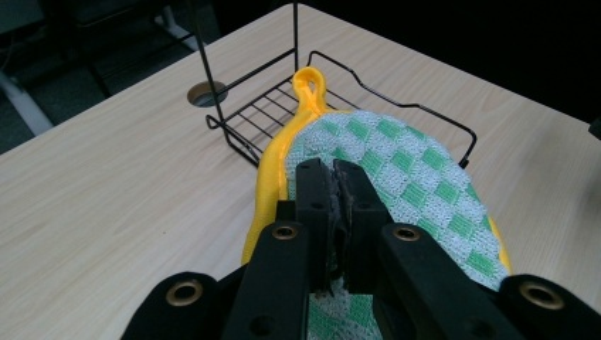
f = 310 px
farther object (the rack seen at (257, 115) | the surface at (363, 286)) ... the rack seen at (257, 115)
deeper of the pot holder seen at (413, 162) and the surface at (99, 272) ... the surface at (99, 272)
distance camera to the surface at (345, 262) ... 84 mm
the surface at (158, 92) camera range ... 374 mm
